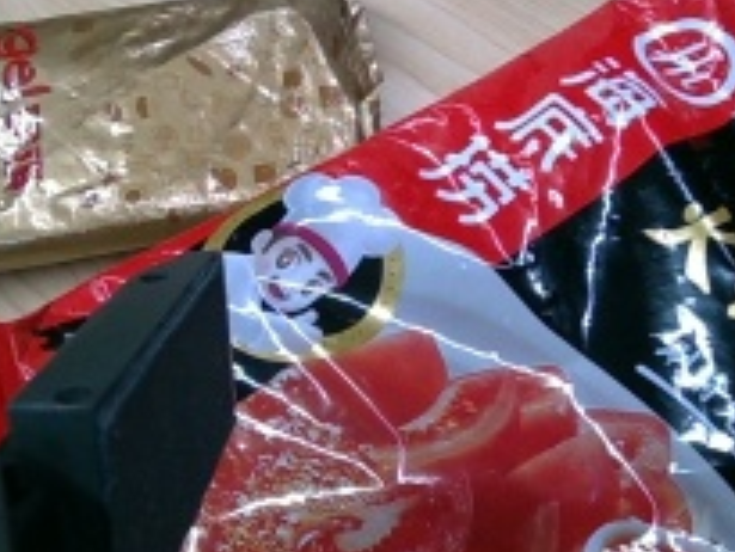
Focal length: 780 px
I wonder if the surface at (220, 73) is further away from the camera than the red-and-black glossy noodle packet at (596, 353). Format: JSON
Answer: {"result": true}
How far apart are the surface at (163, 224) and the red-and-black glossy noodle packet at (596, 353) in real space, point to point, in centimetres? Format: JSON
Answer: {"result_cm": 10.0}
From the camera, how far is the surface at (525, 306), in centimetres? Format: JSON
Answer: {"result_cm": 14.8}
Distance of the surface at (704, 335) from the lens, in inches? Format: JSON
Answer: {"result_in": 5.7}
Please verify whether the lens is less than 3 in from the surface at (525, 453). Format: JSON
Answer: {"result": false}
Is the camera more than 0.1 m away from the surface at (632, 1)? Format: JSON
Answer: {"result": true}
